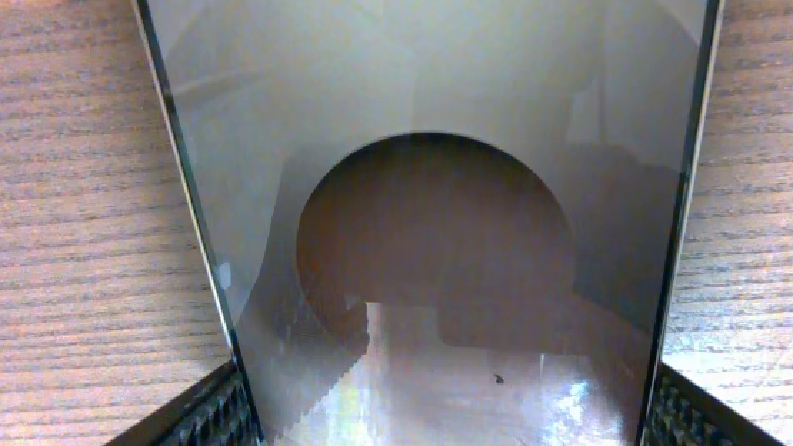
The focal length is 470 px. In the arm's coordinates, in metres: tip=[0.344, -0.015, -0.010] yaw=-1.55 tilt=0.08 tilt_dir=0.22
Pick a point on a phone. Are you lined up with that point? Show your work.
Phone: pixel (433, 117)
Where the gripper would land: (453, 388)
Error right in the picture ≈ -0.003 m
Error up in the picture ≈ 0.055 m
Picture right, in the arm's axes = (cos(yaw), sin(yaw)) = (cos(-1.55), sin(-1.55)) = (0.021, -1.000)
Picture up, in the arm's axes = (-sin(yaw), cos(yaw)) = (1.000, 0.021)
Move = error right × picture right + error up × picture up = -0.003 × (0.021, -1.000) + 0.055 × (1.000, 0.021) = (0.055, 0.004) m
Goal = tip + move = (0.344, -0.015) + (0.055, 0.004) = (0.399, -0.011) m
Distance to move = √(0.055² + 0.004²) = 0.055 m
Lined up (within 0.02 m)? 0.055 ≥ 0.02, so no
